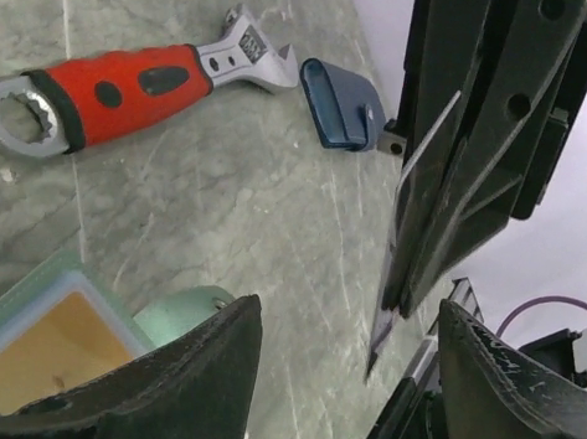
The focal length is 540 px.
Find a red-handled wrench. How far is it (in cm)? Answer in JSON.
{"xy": [99, 98], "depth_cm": 22.8}
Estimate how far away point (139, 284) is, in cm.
24.0
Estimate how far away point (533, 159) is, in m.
0.220
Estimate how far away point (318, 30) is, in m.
0.499
